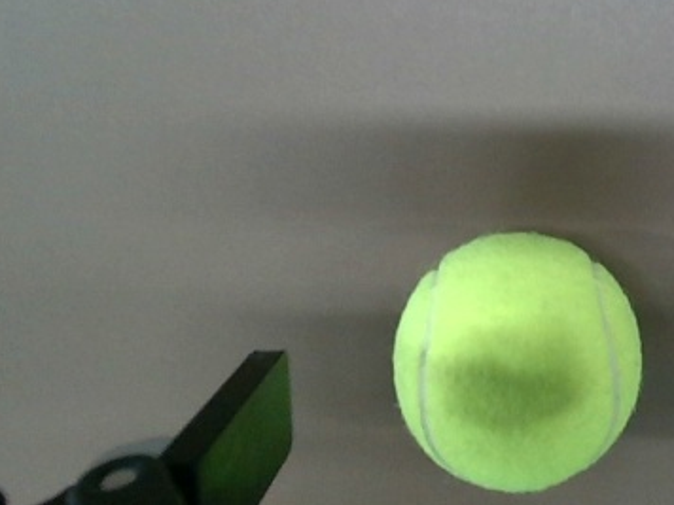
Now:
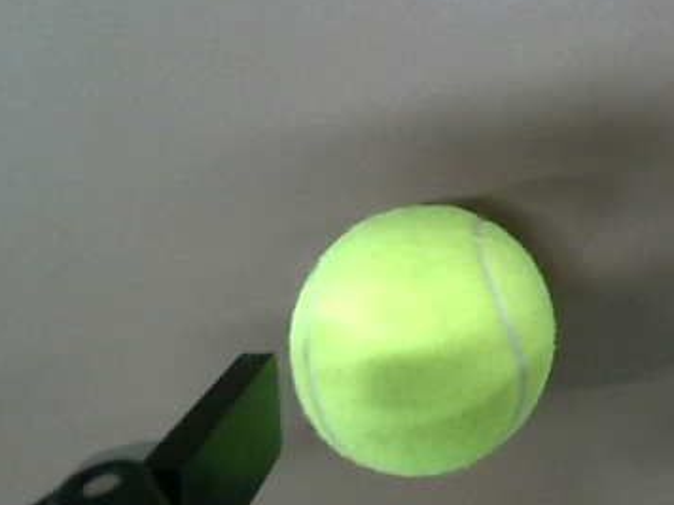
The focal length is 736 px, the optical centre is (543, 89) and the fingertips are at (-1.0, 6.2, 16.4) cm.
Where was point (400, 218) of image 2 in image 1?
[526, 246]
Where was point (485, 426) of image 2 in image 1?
[577, 458]
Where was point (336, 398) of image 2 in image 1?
[447, 409]
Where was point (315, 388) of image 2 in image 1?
[426, 396]
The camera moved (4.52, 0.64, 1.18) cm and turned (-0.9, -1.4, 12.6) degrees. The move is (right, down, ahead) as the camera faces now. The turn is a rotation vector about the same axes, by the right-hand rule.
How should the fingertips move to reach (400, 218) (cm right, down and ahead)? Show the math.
In image 1: (526, 246)
Lens distortion: small
Without the rotation = (526, 246) rotated by (0.9, 1.4, -12.6) degrees = (577, 232)
Disparity in x = 577 − 400 = 177 px
Pixels from centre = 577 − 543 = 34 px
Depth = (focal length × move right − pixels from centre × move ahead) / disparity = (736 × 4.52 − 34 × 1.18) / 177 = (3326.72 − 40.12) / 177 = 3286.6 / 177 = 18.6 cm
Right of the camera = (x − centre x) × depth / focal length = (400 − 543) × 18.6 / 736 = -3.6 cm
Down from the camera = (y − centre y) × depth / focal length = (218 − 89) × 18.6 / 736 = 3.3 cm
Offset = (right, down, depth) − fingertips = (-3.6, 3.3, 18.6) − (-1.0, 6.2, 16.4) = (-2.6, -2.9, 2.2) cm
Between the fingers? no
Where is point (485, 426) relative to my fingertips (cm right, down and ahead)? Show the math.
In image 1: (577, 458)
Lens distortion: small
Without the rotation = (577, 458) rotated by (0.9, 1.4, -12.6) degrees = (673, 427)
Disparity in x = 673 − 485 = 188 px
Pixels from centre = 673 − 543 = 130 px
Depth = (focal length × move right − pixels from centre × move ahead) / disparity = (736 × 4.52 − 130 × 1.18) / 188 = (3326.72 − 153.4) / 188 = 3173.32 / 188 = 16.9 cm
Right of the camera = (x − centre x) × depth / focal length = (485 − 543) × 16.9 / 736 = -1.3 cm
Down from the camera = (y − centre y) × depth / focal length = (426 − 89) × 16.9 / 736 = 7.7 cm
Offset = (right, down, depth) − fingertips = (-1.3, 7.7, 16.9) − (-1.0, 6.2, 16.4) = (-0.3, 1.5, 0.5) cm
Between the fingers? maybe
